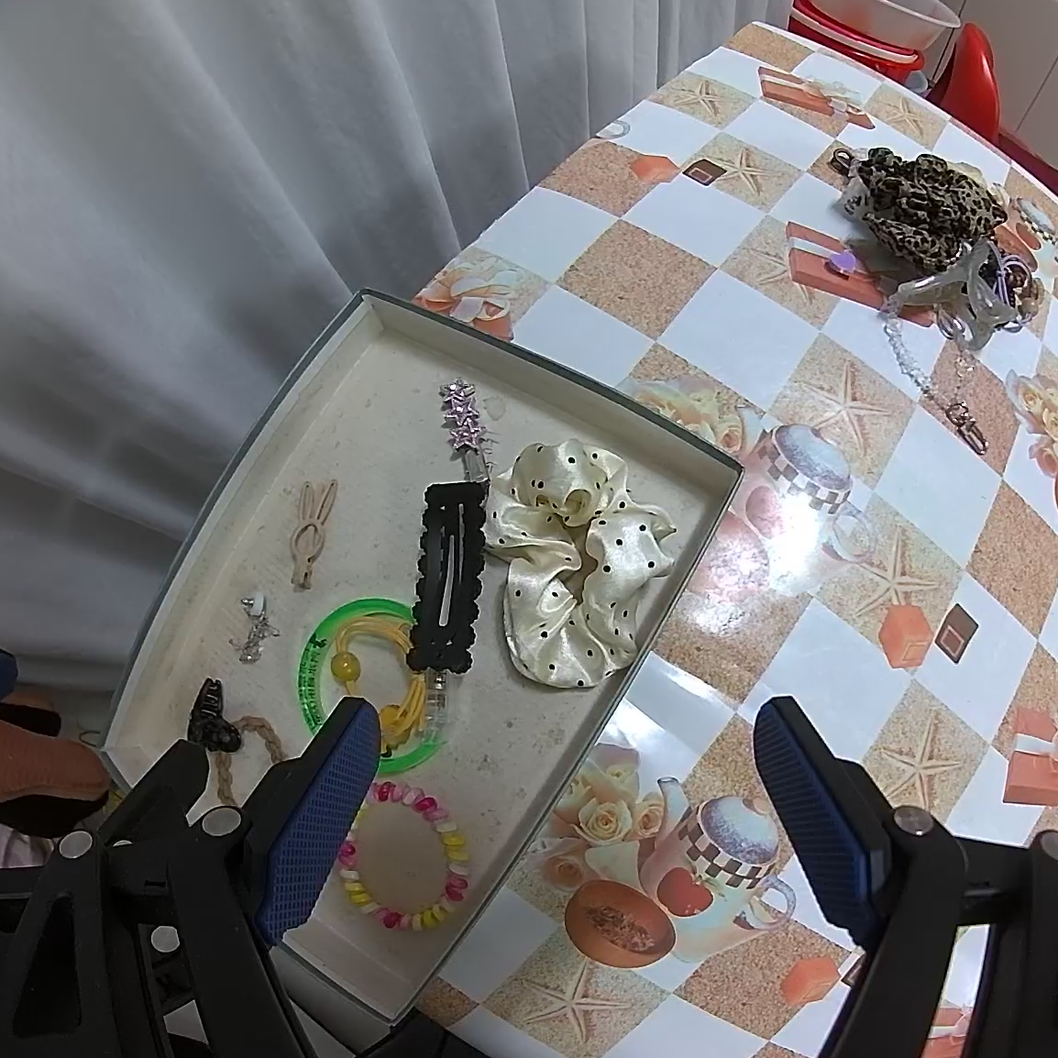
[request] Which one is less deep in the scene, the shallow beige tray located at (358, 418) or the cream polka-dot scrunchie located at (567, 522)?
[reply] cream polka-dot scrunchie
[request] Check whether the width of the cream polka-dot scrunchie located at (567, 522) is under 30 mm. (yes/no)
[reply] No.
[request] Based on this photo, what's the distance between the shallow beige tray located at (358, 418) and the cream polka-dot scrunchie located at (567, 522) (millimeters)?
[reply] 135
